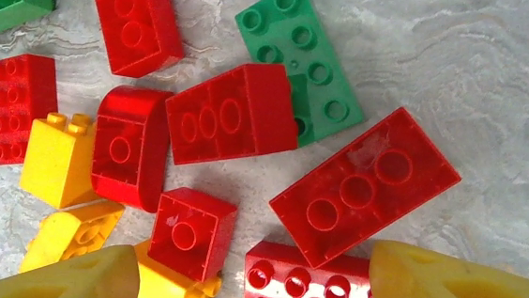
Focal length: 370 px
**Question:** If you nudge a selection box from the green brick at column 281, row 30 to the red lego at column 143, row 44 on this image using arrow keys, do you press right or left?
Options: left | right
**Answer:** left

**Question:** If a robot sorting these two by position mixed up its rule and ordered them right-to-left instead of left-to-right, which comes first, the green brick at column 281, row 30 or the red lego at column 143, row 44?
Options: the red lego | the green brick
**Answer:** the green brick

